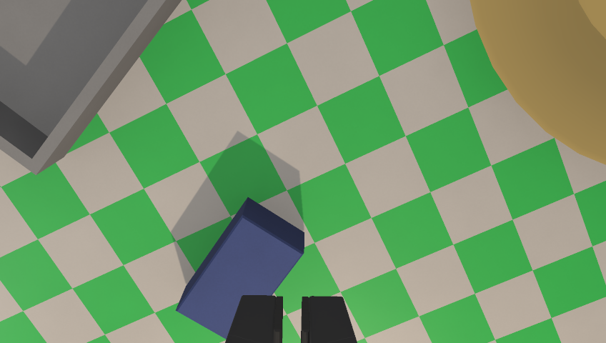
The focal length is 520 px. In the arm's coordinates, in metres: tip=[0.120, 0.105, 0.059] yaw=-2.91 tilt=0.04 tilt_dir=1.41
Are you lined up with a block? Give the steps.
Block: at (241, 266)
Where the gripper would land: (298, 173)
Offset right in the image ≈ -0.025 m
Offset up in the image ≈ -0.038 m
Image right, in the arm's axes = (cos(yaw), sin(yaw)) = (cos(-2.91), sin(-2.91)) = (-0.973, -0.230)
Image up, in the arm's axes = (-sin(yaw), cos(yaw)) = (0.230, -0.973)
Move = offset right × image right + offset up × image up = -0.025 × (-0.973, -0.230) + (-0.038) × (0.230, -0.973) = (0.016, 0.043) m
Goal = tip + move = (0.120, 0.105) + (0.016, 0.043) = (0.136, 0.148) m
Distance to move = √(0.016² + 0.043²) = 0.046 m
Lined up (within 0.02 m)? 0.046 ≥ 0.02, so no
